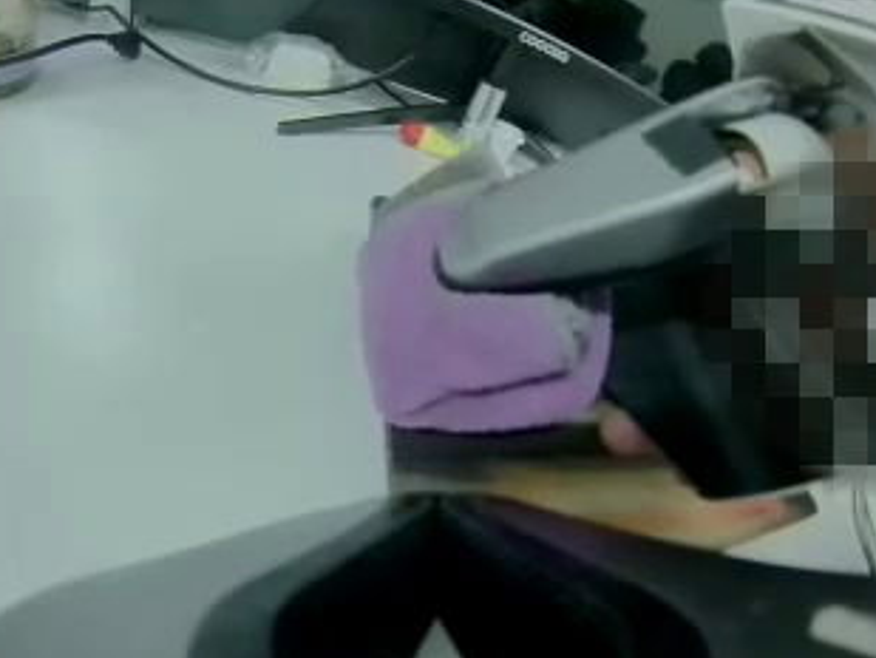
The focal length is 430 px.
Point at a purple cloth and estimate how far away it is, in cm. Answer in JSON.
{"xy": [455, 358], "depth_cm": 10.7}
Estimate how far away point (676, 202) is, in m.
0.084
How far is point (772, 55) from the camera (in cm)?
8.7
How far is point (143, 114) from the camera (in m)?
0.224
